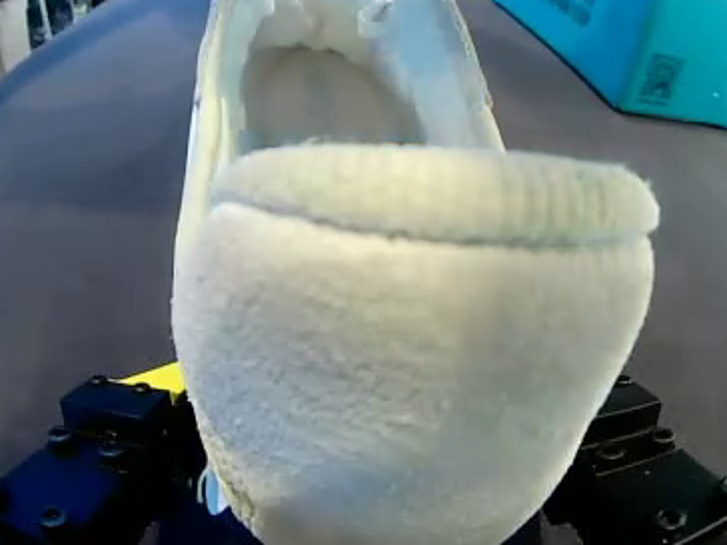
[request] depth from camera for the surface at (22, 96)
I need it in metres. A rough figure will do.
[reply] approx. 0.28 m
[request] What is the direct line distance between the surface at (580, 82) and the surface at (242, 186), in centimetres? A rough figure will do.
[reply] approx. 39 cm
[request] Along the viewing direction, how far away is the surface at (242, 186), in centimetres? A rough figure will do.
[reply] approx. 5 cm
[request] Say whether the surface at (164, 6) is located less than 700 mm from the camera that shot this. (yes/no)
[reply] yes
